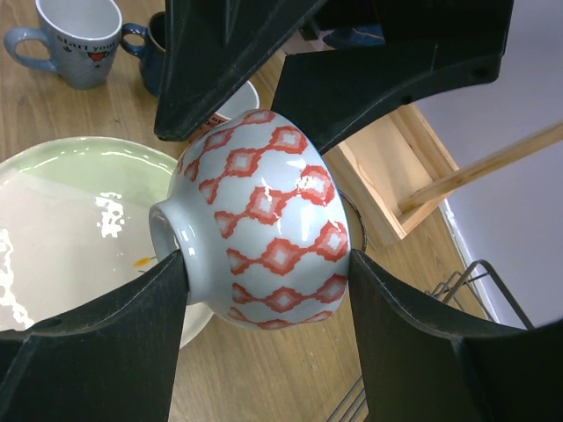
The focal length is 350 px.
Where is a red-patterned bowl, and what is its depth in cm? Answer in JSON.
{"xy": [252, 214], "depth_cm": 12.9}
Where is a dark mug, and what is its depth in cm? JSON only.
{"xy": [151, 52], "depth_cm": 36.1}
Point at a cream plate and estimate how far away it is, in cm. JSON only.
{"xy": [76, 195], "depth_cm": 29.8}
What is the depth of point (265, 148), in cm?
13.8
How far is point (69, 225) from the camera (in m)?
0.288
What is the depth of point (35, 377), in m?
0.055
